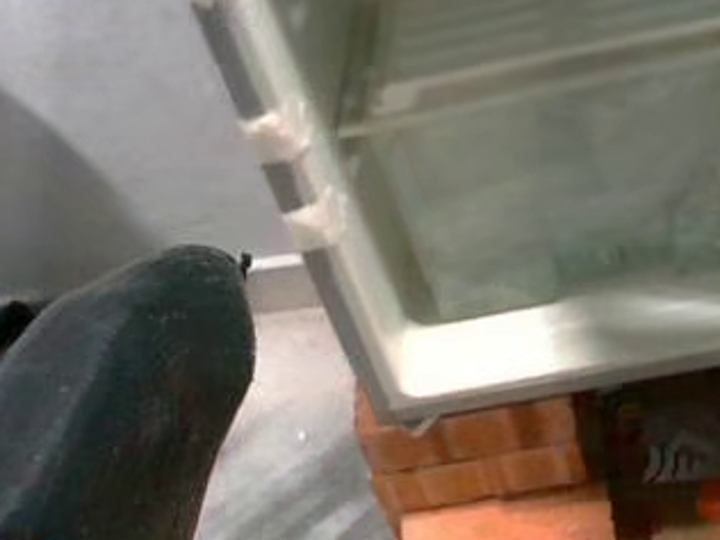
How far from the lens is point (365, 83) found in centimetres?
75.7

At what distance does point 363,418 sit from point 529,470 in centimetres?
16.8

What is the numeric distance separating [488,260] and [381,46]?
0.21 metres

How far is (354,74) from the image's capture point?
764mm

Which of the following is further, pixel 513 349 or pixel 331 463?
pixel 331 463

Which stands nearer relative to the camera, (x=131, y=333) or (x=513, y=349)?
(x=131, y=333)

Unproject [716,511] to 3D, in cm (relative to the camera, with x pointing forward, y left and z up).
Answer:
(87.7, -34.9, -23.9)

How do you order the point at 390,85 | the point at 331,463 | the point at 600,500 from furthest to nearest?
1. the point at 331,463
2. the point at 600,500
3. the point at 390,85

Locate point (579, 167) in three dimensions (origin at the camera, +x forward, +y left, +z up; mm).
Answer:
(745, -180, 84)

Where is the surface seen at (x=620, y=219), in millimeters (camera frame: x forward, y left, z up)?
(775, -224, 43)

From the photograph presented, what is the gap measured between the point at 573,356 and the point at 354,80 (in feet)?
0.97

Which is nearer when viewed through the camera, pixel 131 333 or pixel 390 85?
pixel 131 333

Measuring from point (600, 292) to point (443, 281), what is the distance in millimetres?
142

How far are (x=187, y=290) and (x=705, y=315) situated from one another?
0.75 m

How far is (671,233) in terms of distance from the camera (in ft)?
2.55

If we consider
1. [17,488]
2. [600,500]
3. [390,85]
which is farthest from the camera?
[600,500]

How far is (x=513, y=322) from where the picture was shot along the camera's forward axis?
0.83 metres

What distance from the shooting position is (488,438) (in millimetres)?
857

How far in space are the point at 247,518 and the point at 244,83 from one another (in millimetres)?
641

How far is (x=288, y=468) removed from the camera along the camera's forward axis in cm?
113.4

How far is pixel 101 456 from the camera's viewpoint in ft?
0.23

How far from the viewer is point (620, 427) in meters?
0.98

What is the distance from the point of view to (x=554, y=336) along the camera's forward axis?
31.58 inches
